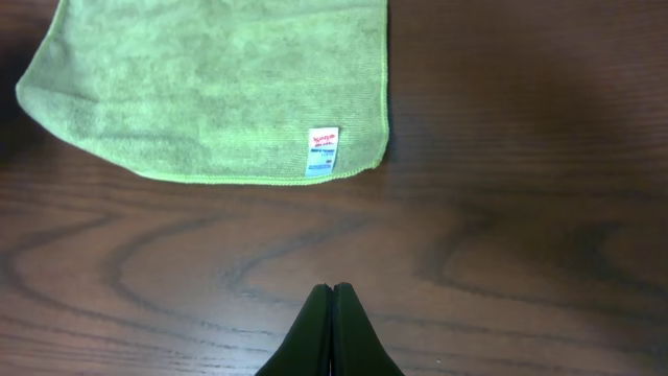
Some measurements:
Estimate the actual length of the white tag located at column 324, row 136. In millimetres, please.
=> 35
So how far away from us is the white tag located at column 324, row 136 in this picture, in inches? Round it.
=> 10
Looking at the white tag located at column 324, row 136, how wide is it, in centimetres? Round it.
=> 2
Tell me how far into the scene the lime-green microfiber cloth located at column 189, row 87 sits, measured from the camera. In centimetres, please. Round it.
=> 27
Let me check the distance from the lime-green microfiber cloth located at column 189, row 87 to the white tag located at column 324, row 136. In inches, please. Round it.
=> 5
